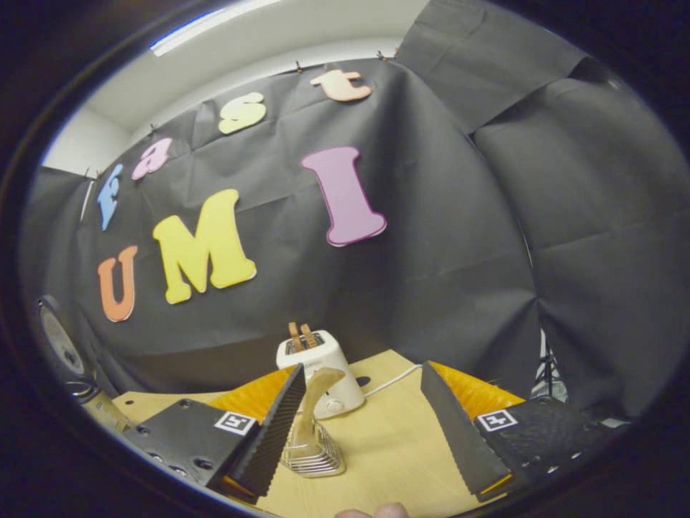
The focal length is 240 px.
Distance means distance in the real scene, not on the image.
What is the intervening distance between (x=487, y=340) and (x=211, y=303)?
76.6 centimetres

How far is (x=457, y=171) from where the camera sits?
0.59m

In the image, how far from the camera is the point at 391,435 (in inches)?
9.75

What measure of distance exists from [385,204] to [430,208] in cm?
12.6

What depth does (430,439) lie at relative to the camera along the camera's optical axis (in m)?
0.21

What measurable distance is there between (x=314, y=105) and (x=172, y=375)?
3.888 feet

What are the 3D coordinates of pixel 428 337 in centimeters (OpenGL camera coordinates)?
(23.0, -24.1, -59.3)

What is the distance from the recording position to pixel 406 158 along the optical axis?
0.64 m

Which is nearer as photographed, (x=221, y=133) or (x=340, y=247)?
(x=340, y=247)

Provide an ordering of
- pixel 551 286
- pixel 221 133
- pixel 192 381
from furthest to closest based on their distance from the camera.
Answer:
pixel 221 133 > pixel 192 381 > pixel 551 286

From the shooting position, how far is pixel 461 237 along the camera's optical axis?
0.58m

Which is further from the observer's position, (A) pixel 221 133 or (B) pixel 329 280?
(A) pixel 221 133

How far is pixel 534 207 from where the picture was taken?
18.09 inches

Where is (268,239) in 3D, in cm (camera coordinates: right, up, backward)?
(-20.0, 6.0, -59.9)

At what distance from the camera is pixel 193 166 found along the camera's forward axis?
0.68 metres

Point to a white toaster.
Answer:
(341, 393)

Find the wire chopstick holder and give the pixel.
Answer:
(310, 455)

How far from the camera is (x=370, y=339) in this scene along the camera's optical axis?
62.3 centimetres

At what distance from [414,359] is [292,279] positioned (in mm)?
424
